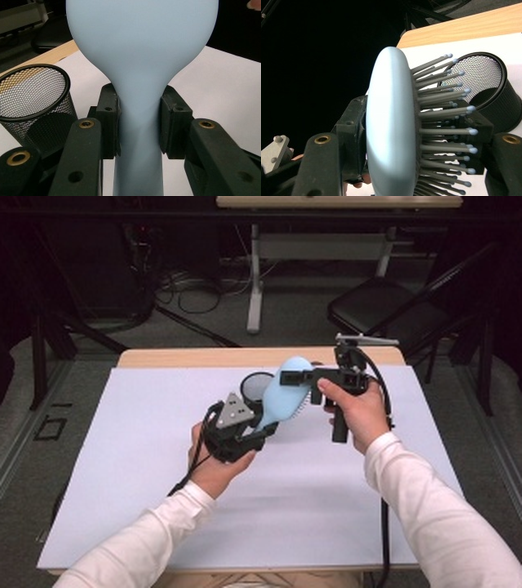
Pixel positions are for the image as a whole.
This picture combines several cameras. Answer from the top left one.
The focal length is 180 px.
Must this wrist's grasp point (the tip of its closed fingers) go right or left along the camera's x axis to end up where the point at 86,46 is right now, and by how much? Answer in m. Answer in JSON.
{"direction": "left", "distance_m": 0.029}

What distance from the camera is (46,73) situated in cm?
22.4

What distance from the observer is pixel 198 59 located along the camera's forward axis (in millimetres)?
414

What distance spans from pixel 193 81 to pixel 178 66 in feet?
0.922

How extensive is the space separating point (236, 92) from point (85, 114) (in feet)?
0.913

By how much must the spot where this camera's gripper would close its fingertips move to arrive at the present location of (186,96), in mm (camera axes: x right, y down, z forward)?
(95, -6, 214)

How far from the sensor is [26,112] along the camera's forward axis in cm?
24.5

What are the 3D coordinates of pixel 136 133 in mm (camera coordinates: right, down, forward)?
(3, 19, 96)

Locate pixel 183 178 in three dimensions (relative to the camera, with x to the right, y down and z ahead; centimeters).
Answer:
(6.6, 10.1, 22.3)

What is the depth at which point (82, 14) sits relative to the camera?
0.080 m

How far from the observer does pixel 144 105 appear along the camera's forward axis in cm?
9.6

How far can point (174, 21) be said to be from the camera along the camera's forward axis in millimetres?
78

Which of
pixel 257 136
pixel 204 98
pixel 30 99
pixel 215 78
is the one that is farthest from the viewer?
pixel 215 78

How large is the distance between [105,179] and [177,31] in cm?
19.8

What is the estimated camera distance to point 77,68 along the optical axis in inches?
14.88

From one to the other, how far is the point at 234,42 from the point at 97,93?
490 mm

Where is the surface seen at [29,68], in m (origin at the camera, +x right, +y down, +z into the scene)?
(-0.127, -0.037, 0.218)

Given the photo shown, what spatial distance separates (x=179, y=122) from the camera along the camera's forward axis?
0.083 metres

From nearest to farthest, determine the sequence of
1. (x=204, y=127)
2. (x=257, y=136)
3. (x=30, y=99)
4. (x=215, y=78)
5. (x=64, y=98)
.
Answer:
(x=204, y=127) → (x=64, y=98) → (x=30, y=99) → (x=257, y=136) → (x=215, y=78)

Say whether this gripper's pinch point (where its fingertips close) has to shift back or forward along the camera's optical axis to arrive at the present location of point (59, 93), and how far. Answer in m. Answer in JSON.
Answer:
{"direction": "forward", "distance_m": 0.129}

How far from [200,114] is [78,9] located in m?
0.267

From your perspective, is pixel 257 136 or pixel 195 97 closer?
pixel 257 136

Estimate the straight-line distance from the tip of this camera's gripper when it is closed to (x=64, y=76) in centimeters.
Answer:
13.2

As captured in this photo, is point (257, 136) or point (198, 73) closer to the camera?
point (257, 136)

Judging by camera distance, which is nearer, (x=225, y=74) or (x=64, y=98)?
(x=64, y=98)

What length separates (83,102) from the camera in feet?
1.019

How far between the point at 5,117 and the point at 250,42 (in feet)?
2.090
